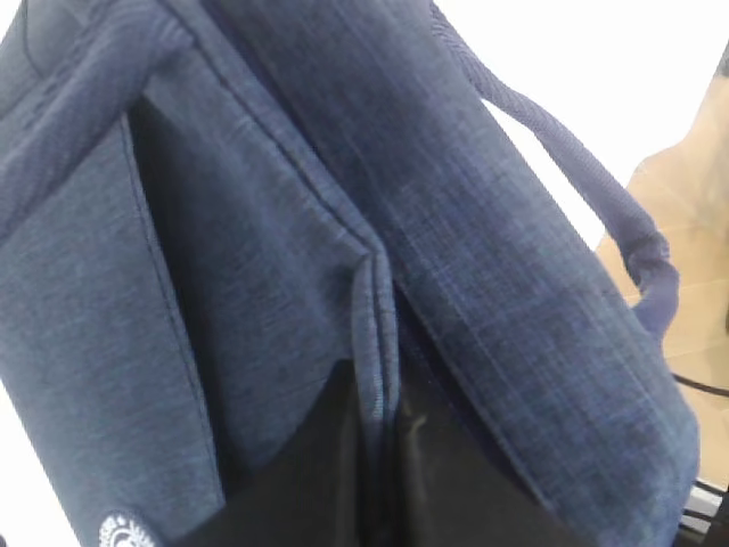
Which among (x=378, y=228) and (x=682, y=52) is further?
(x=682, y=52)

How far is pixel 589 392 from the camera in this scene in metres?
0.11

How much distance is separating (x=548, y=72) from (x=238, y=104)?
329 millimetres

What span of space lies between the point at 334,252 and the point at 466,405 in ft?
0.13

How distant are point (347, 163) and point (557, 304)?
0.160 ft

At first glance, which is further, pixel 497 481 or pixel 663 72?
pixel 663 72

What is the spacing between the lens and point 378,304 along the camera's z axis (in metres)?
0.10

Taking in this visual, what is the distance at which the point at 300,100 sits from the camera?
4.32 inches

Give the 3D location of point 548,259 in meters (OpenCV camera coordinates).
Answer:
(0.036, 0.001, 0.109)

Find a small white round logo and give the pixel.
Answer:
[120, 531]

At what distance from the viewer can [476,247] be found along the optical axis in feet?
0.35

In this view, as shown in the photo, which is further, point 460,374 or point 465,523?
point 460,374

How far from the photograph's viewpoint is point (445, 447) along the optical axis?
83 millimetres

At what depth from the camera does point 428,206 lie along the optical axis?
4.25 inches

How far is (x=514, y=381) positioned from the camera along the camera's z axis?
0.351 ft

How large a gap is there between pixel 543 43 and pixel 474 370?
13.44 inches

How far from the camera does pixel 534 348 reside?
107mm

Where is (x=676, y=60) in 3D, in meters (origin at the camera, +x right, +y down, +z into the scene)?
(0.236, -0.147, 0.429)
